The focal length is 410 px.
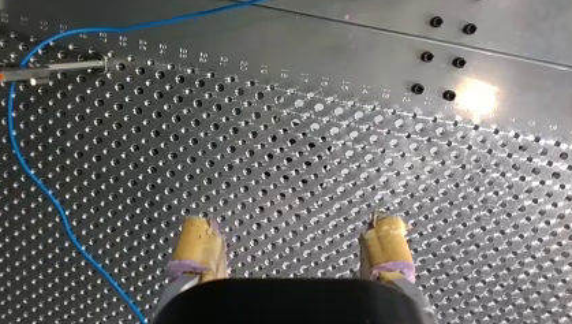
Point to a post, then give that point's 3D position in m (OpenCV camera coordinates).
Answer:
[59,64], at (-0.185, -0.079, 0.340)

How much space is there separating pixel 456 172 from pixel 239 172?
220 millimetres

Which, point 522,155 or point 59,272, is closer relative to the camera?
point 522,155

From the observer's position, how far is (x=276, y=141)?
418mm

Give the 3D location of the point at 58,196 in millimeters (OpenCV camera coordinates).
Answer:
(-249, 37, 452)

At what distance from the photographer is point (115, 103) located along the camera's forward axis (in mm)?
419

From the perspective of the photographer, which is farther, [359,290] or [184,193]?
[184,193]

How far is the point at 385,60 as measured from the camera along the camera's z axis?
15.29 inches

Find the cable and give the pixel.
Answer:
(36, 177)

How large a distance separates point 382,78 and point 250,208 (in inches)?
7.44

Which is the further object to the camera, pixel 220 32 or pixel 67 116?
pixel 67 116

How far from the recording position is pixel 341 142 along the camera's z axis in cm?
41.5

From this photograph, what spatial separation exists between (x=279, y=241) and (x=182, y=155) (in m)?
0.139

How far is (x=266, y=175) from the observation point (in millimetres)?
433

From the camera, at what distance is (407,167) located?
16.42 inches

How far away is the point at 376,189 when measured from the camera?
1.386 ft

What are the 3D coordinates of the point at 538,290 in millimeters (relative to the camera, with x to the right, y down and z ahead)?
(271, 138, 437)

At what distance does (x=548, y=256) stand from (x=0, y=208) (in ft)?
1.959

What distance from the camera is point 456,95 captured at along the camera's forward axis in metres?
0.391
